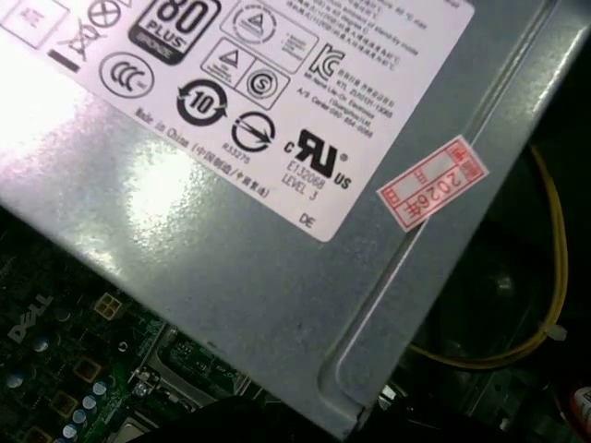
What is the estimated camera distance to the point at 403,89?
0.170ft

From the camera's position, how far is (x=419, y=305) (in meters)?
0.048

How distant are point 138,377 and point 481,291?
0.610 feet

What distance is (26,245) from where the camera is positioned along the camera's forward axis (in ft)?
0.601

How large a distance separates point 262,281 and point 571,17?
0.061 meters

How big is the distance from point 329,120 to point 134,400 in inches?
7.00

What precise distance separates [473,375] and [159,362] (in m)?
0.163

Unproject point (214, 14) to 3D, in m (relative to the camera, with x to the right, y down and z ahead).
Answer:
(-0.011, -0.031, 0.052)

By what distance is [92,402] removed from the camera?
170 mm

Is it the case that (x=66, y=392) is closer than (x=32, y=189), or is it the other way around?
(x=32, y=189)

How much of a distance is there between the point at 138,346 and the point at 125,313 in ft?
0.058

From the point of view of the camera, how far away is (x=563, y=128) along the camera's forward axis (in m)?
0.111

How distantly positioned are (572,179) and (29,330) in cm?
24.6

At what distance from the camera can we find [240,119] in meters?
0.050

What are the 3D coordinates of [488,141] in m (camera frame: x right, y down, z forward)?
(0.028, -0.012, 0.051)

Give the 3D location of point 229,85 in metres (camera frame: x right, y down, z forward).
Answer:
(-0.009, -0.020, 0.051)

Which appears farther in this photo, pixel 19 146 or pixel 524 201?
pixel 524 201

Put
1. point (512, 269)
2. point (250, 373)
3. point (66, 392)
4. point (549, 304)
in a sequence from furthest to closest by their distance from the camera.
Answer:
point (512, 269)
point (66, 392)
point (549, 304)
point (250, 373)

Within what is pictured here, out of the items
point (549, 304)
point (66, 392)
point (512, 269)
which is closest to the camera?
point (549, 304)

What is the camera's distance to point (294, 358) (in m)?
0.046

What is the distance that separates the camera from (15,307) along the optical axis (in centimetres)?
18.0

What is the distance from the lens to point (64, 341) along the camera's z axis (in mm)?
178
